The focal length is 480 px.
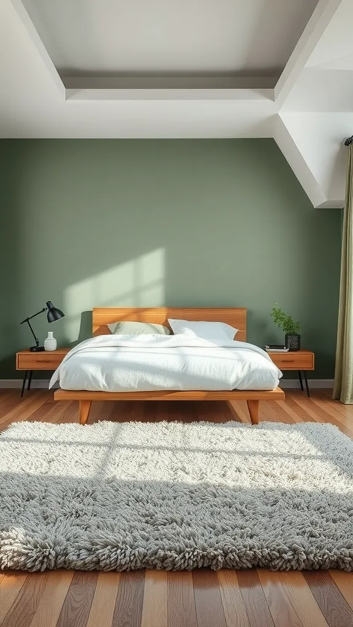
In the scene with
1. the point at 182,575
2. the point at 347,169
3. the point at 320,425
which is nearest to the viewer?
the point at 182,575

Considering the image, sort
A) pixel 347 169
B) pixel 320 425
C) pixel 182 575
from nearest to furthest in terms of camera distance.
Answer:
pixel 182 575 < pixel 320 425 < pixel 347 169

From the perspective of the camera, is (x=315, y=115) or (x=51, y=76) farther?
(x=315, y=115)

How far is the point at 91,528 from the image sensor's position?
1.82 metres

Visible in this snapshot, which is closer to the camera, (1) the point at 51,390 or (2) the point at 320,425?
(2) the point at 320,425

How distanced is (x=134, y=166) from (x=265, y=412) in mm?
2855

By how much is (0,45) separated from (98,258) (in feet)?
7.53

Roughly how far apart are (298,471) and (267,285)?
9.64 ft

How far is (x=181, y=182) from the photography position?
5.11 m

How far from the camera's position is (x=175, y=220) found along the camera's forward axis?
5.11 m

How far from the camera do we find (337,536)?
178 centimetres

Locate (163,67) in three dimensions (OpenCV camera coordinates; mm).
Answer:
(-108, -2124, 4176)

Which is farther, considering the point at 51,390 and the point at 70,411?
the point at 51,390

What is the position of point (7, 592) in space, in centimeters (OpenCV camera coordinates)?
(-53, 88, 152)

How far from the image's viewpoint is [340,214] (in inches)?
200

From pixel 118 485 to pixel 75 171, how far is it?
12.3 feet

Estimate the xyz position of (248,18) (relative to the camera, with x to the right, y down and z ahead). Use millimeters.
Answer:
(506, -2078, 3408)

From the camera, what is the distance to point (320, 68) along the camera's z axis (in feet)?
11.5

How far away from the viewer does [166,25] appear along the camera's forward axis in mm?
3492

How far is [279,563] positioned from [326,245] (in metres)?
3.99

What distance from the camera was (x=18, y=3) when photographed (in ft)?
9.04

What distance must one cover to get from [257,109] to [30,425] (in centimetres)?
326

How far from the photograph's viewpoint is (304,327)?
202 inches
